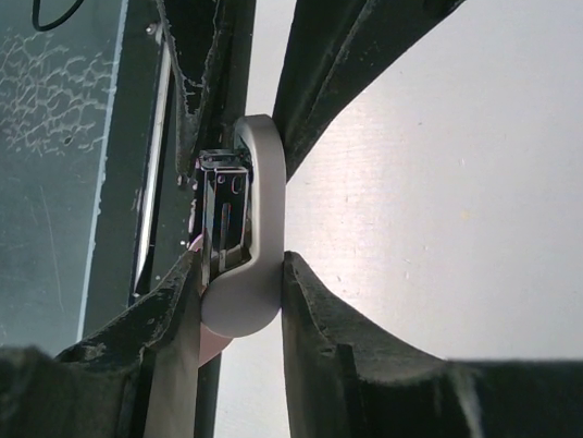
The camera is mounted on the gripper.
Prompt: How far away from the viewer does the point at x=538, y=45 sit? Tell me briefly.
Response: Maybe 26.5 centimetres.

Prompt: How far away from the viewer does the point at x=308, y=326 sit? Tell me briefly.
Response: Maybe 9.0 centimetres.

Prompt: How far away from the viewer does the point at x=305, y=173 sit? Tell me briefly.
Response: Maybe 32.8 centimetres.

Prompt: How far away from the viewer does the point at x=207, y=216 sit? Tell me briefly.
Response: Maybe 13.4 centimetres.

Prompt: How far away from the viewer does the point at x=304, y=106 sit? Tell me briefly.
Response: Maybe 10.9 centimetres.

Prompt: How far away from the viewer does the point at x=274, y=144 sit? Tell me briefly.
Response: Maybe 12.4 centimetres.

